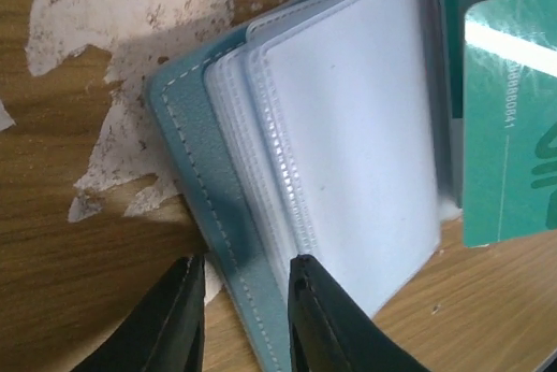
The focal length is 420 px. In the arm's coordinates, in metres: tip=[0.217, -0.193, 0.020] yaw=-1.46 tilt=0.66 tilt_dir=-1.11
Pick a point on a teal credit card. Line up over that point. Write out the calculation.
Teal credit card: at (527, 38)
Where the gripper would land: (231, 270)
Error right in the image ≈ 0.073 m
Error up in the image ≈ 0.052 m
Image right, in the arm's axes = (cos(yaw), sin(yaw)) = (cos(-1.46), sin(-1.46)) = (0.111, -0.994)
Image up, in the arm's axes = (-sin(yaw), cos(yaw)) = (0.994, 0.111)
Move = error right · image right + error up · image up = 0.073 · (0.111, -0.994) + 0.052 · (0.994, 0.111) = (0.060, -0.067) m
Target = tip + move = (0.217, -0.193) + (0.060, -0.067) = (0.277, -0.260) m
Length of the move = √(0.060² + (-0.067)²) = 0.090 m
Lined up before the move (within 0.02 m)? 0.090 ≥ 0.02, so no
